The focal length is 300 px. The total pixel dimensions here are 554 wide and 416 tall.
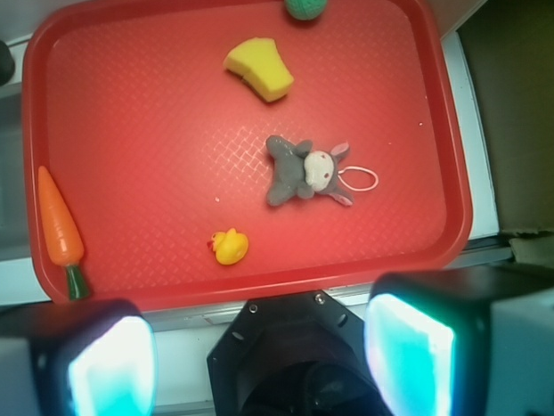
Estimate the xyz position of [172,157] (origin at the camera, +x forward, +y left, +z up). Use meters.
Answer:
(0.272, 0.098, 0.048)

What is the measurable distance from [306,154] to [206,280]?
145 millimetres

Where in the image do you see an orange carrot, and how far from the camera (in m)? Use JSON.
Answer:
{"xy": [60, 228], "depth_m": 0.242}

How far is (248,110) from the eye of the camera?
0.281m

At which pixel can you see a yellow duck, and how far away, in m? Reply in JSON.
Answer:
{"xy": [230, 246], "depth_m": 0.249}

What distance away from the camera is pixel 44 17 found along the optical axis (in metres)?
0.262

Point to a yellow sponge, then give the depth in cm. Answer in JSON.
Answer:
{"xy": [258, 68], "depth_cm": 25.6}

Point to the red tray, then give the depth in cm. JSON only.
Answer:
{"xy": [442, 128], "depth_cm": 28.7}

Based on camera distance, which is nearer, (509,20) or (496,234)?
(509,20)

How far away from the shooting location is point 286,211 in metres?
0.277

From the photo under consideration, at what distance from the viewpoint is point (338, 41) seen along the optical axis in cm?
29.3

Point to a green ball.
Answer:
(305,4)

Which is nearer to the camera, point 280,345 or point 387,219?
point 280,345

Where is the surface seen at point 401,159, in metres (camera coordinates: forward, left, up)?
(0.290, -0.121, 0.048)

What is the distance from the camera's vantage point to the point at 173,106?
276 mm

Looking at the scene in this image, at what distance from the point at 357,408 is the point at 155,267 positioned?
199mm

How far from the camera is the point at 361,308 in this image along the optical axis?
10.81 inches

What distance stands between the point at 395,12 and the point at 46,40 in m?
0.361

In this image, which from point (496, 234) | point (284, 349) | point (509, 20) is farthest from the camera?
point (496, 234)

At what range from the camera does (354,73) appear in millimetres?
292

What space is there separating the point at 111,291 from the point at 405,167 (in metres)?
0.304

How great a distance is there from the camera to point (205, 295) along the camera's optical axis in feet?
0.832
